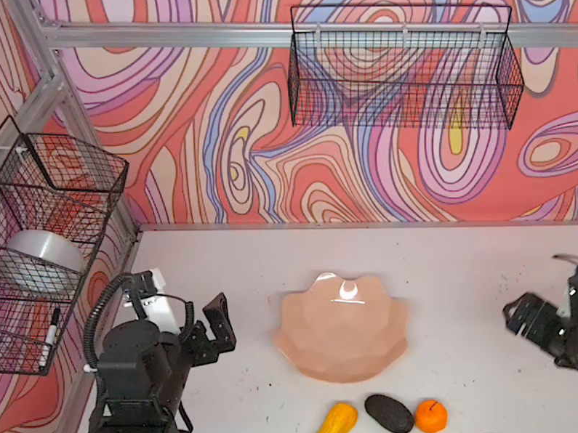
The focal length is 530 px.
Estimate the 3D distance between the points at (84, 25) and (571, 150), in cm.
96.5
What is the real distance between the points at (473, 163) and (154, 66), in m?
0.669
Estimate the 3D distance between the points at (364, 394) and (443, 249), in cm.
44.7
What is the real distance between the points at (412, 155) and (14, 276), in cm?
76.9
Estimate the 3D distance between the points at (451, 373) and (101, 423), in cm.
62.1
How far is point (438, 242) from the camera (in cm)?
124.3
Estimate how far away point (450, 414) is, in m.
0.937
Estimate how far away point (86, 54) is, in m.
0.961
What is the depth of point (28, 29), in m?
0.888
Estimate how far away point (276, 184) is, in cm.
119.5
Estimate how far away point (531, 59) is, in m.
0.994
